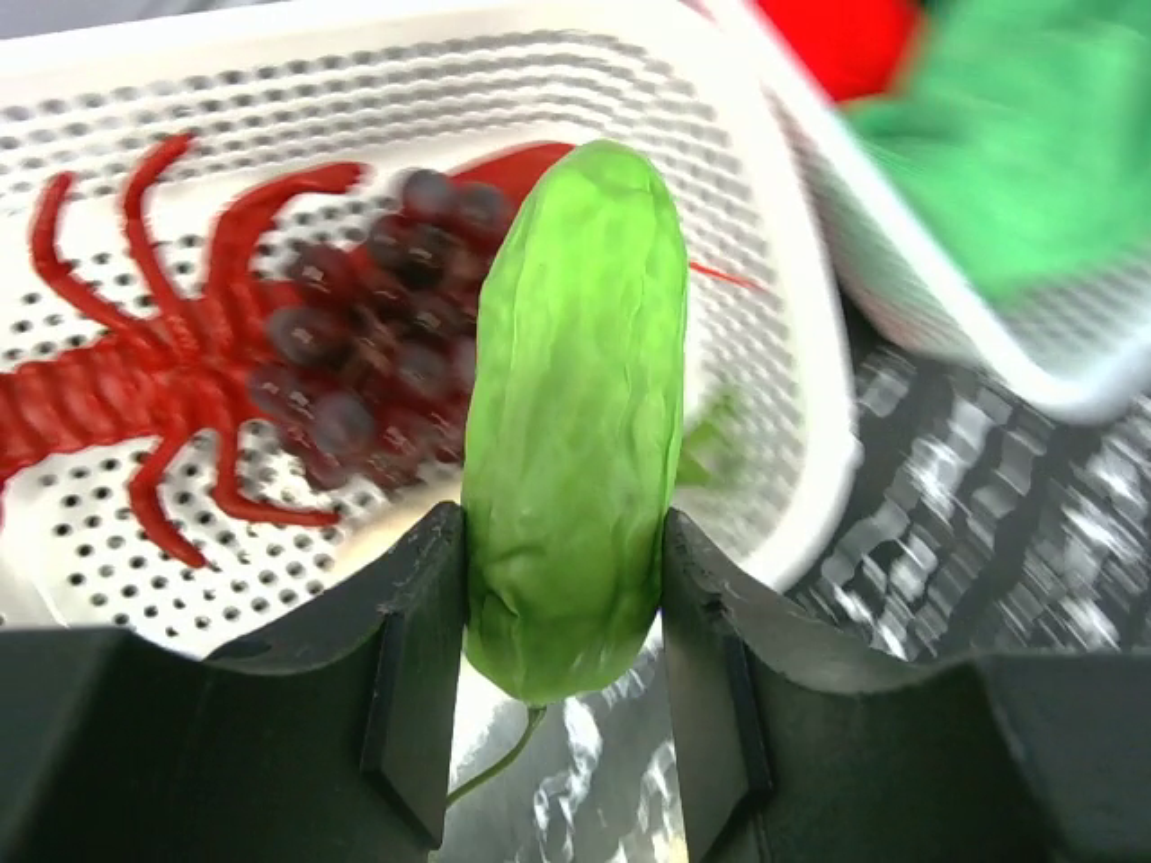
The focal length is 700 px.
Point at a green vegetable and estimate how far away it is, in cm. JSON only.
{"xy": [578, 400], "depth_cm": 12.5}
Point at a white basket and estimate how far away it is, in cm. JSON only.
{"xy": [290, 85], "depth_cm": 25.8}
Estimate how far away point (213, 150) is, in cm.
28.0
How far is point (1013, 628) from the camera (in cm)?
37.7
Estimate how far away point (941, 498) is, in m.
0.37
